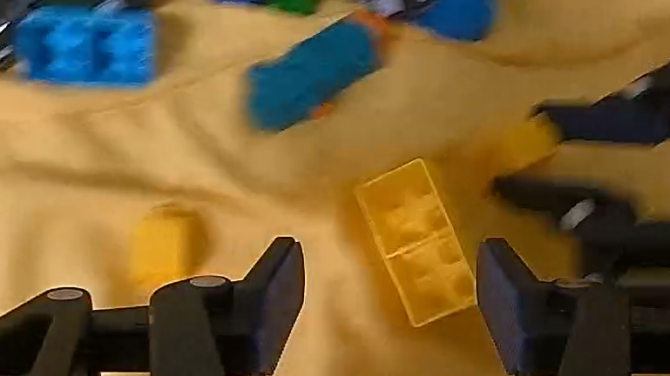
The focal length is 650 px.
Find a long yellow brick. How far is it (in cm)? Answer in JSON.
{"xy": [416, 242], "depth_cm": 19.9}
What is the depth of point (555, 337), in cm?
10.2
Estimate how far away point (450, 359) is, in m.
0.20
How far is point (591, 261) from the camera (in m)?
0.18
